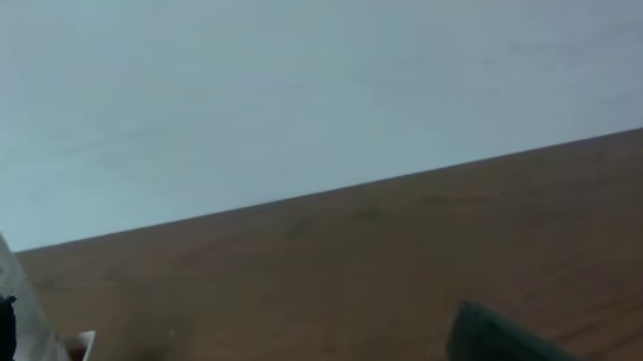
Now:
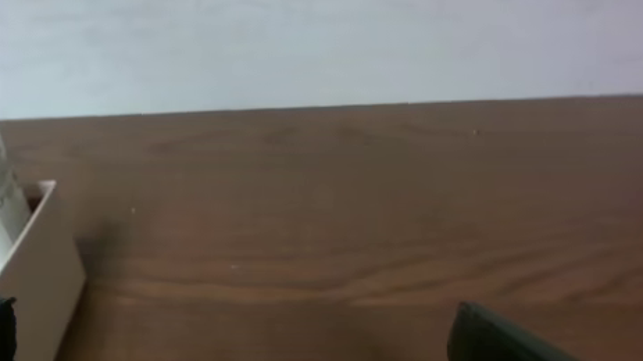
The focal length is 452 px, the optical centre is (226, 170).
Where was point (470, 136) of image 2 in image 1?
[486, 201]
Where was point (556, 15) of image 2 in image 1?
[543, 72]
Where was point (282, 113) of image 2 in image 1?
[298, 202]
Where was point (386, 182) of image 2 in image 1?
[412, 266]
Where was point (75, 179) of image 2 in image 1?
[110, 305]
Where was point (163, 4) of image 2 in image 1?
[170, 122]
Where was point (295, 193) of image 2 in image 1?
[324, 291]
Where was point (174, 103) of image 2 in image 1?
[193, 208]
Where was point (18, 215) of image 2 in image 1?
out of view
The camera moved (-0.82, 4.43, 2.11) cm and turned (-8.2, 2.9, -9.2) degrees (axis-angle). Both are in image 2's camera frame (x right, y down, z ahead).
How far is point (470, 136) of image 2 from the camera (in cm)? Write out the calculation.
In image 1: (486, 201)
Lens distortion: small
Without the rotation = (486, 201) rotated by (8.2, -2.9, 9.2) degrees = (452, 175)
Shift in y = 175 − 136 = 39 px
Pixels from centre = 175 − 170 = 5 px
Depth = (focal length × move down − pixels from centre × move ahead) ÷ shift = (452 × 4.43 − 5 × 2.11) ÷ 39 = (2002.36 − 10.55) ÷ 39 = 1991.81 ÷ 39 = 51.1 cm
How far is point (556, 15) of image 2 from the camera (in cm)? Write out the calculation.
In image 1: (543, 72)
Lens distortion: small
Without the rotation = (543, 72) rotated by (8.2, -2.9, 9.2) degrees = (536, 58)
Shift in y = 58 − 15 = 43 px
Pixels from centre = 58 − 170 = -112 px
Depth = (focal length × move down − pixels from centre × move ahead) ÷ shift = (452 × 4.43 − (-112) × 2.11) ÷ 43 = (2002.36 − (-236.32)) ÷ 43 = 2238.68 ÷ 43 = 52.1 cm
